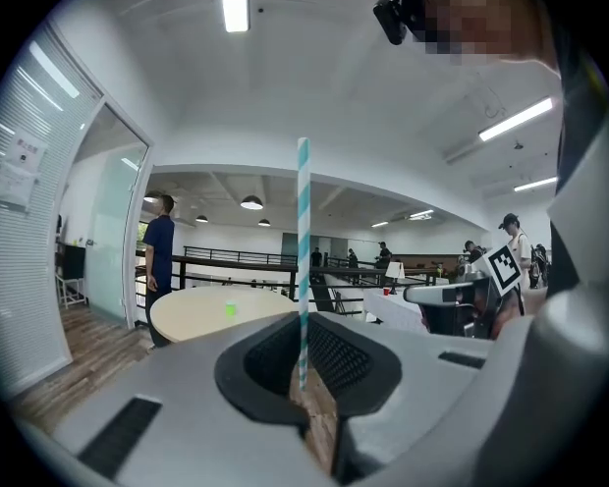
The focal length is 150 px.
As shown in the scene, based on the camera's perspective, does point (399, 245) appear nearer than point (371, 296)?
No

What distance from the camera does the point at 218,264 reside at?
154.1 centimetres

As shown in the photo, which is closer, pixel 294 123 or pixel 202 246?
pixel 294 123

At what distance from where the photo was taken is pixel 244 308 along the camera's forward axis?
910 millimetres

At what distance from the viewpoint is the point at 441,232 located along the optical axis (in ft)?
15.810

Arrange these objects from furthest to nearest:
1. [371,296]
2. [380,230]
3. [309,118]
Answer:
[380,230] → [309,118] → [371,296]

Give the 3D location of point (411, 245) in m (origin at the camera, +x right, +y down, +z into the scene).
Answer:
(5.008, 0.121, 6.103)

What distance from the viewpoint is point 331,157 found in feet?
5.969

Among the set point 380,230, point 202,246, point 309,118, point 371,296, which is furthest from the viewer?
point 380,230

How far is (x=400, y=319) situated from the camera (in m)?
1.071

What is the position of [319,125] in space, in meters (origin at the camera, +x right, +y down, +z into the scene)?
(0.220, -1.710, 1.795)

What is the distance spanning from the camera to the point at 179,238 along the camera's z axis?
5.746 m

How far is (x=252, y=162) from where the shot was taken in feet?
5.300

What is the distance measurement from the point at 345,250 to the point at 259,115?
22.782 feet

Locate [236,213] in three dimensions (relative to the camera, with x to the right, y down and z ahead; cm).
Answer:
(-339.0, -149.0, 690.3)

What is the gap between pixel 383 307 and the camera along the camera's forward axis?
1308mm

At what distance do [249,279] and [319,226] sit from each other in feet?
14.651

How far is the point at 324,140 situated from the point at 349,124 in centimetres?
56.9

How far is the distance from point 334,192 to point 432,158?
12.027ft

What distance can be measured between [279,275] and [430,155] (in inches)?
287.03

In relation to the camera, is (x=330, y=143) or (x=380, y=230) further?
(x=380, y=230)

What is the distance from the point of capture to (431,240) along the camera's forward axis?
520.1 cm

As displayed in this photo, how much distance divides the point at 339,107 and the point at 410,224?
6484 mm
